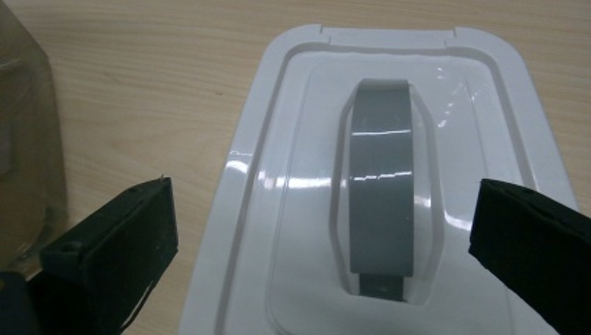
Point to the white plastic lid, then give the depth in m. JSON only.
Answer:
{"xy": [389, 182], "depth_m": 0.122}

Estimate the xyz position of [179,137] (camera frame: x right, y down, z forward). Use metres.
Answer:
(-0.075, -0.020, 0.196)

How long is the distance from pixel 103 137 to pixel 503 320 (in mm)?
245

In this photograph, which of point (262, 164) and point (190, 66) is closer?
point (262, 164)

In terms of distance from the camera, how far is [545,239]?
6.4 centimetres

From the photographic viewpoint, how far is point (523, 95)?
0.599 feet

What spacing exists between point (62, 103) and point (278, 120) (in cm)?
16.3

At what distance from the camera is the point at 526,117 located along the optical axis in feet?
0.571

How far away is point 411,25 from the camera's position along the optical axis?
0.768 ft

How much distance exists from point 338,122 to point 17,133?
215mm

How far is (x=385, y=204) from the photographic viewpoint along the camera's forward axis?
121 mm

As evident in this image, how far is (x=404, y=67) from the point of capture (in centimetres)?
20.9

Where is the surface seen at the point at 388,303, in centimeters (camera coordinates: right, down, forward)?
(4.3, 6.1, 13.7)

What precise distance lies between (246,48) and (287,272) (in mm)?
174

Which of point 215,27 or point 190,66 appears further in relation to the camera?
point 215,27

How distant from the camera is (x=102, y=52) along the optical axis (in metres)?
0.248

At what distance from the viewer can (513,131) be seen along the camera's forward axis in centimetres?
17.3

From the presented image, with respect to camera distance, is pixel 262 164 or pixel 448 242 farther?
pixel 262 164
